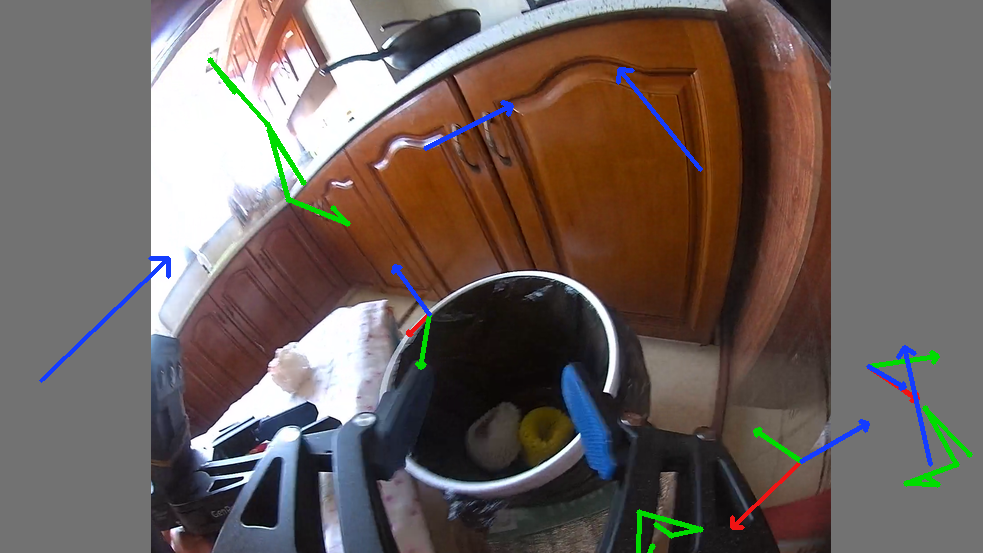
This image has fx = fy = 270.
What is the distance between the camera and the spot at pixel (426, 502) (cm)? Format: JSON {"result_cm": 18.9}
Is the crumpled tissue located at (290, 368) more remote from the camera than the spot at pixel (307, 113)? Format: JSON {"result": false}
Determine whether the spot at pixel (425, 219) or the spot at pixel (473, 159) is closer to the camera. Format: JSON {"result": "spot at pixel (473, 159)"}
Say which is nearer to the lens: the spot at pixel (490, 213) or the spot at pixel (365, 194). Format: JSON {"result": "spot at pixel (490, 213)"}
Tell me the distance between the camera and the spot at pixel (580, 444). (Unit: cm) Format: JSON {"result_cm": 13.0}
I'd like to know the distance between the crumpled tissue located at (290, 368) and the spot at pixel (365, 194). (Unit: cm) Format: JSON {"result_cm": 64.8}
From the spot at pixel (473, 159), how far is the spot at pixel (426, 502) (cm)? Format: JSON {"result_cm": 56.4}
